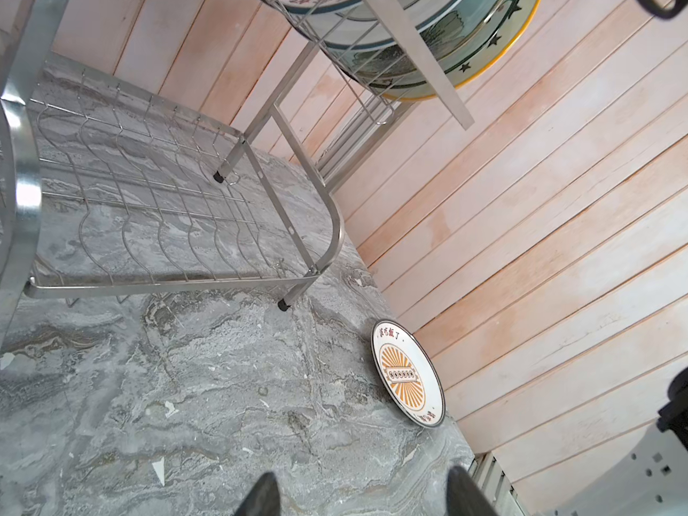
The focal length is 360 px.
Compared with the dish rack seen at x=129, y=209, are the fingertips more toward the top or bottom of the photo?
The fingertips are nearer the bottom of the photo than the dish rack seen at x=129, y=209.

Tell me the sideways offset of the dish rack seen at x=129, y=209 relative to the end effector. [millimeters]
Close to 265 millimeters to the left.

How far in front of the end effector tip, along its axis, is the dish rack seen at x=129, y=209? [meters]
0.332 meters from the fingertips.

